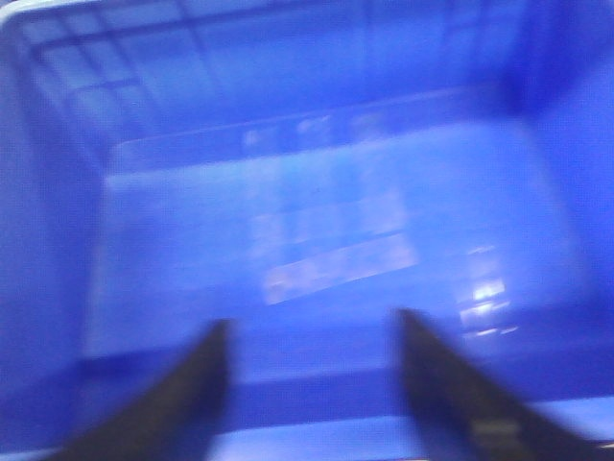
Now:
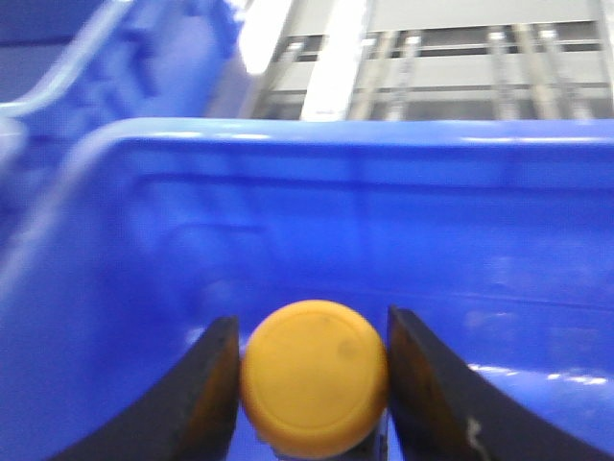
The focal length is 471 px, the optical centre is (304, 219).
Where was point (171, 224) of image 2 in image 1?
[67, 88]
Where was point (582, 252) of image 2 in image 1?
[346, 50]
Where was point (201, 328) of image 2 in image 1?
[113, 177]
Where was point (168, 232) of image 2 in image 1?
[67, 96]
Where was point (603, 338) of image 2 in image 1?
[384, 118]
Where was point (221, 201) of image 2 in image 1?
[99, 58]
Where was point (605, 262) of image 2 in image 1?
[363, 56]
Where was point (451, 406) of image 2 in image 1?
on the gripper
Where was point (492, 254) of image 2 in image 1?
[296, 66]
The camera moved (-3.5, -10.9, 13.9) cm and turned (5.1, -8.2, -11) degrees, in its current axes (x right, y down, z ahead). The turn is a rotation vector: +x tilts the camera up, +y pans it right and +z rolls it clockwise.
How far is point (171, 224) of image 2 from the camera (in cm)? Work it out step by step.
Same point in image 1: (67, 88)
Lens distortion: small
Without the rotation = (67, 88) rotated by (-5.1, 8.2, 11) degrees = (173, 105)
Parallax in y = 105 - 224 = -119 px
Pixels from centre = 105 - 219 = -114 px
Depth = (focal length * move down - pixels from centre * move ahead) / parallax = (471 * (-10.9) - (-114) * 13.9) / (-119) = (-5133.9 - (-1584.6)) / (-119) = -3549.3 / (-119) = 29.8 cm
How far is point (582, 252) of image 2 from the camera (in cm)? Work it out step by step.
Same point in image 1: (346, 50)
Lens distortion: small
Without the rotation = (346, 50) rotated by (-5.1, 8.2, 11) degrees = (441, 109)
Parallax in y = 109 - 252 = -143 px
Pixels from centre = 109 - 219 = -110 px
Depth = (focal length * move down - pixels from centre * move ahead) / parallax = (471 * (-10.9) - (-110) * 13.9) / (-143) = (-5133.9 - (-1529)) / (-143) = -3604.9 / (-143) = 25.2 cm
